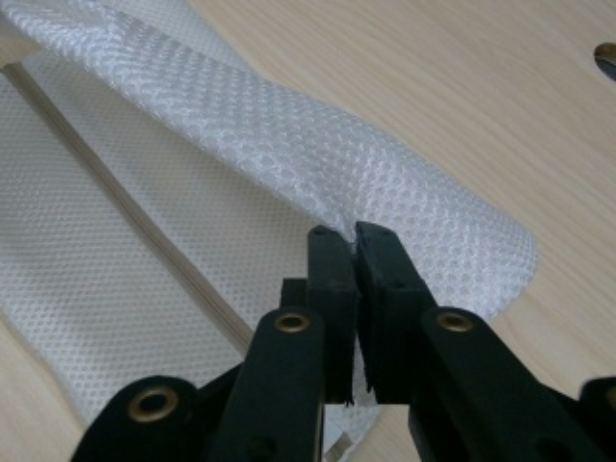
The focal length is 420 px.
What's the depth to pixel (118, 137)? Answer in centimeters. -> 25.9 cm
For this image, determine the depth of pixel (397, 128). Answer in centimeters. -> 29.7 cm
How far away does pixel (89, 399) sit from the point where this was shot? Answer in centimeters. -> 20.1 cm
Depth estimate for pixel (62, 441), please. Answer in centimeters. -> 19.5 cm
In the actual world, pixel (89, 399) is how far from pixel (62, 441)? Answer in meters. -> 0.020 m
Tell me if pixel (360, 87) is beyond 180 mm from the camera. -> yes
